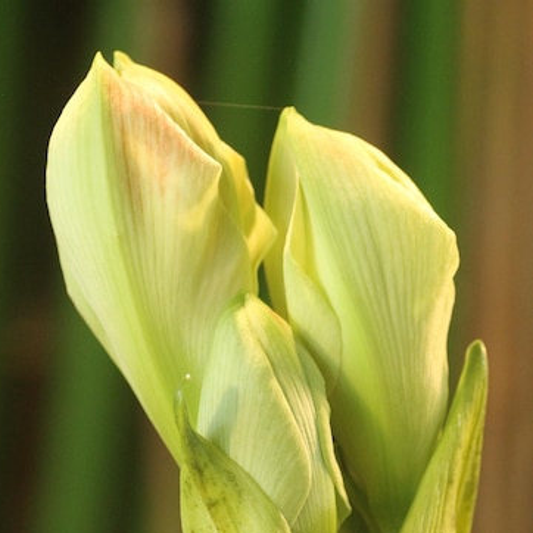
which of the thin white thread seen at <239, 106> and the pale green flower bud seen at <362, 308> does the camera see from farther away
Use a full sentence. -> Between the pale green flower bud seen at <362, 308> and the thin white thread seen at <239, 106>, the one that lies farther from the camera is the thin white thread.
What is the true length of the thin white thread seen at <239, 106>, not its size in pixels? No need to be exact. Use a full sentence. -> Tip to tip, the thin white thread seen at <239, 106> measures about 0.02 m.
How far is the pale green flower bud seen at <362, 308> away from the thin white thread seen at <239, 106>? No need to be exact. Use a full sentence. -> Measured point to point, the pale green flower bud seen at <362, 308> and the thin white thread seen at <239, 106> are 0.08 m apart.
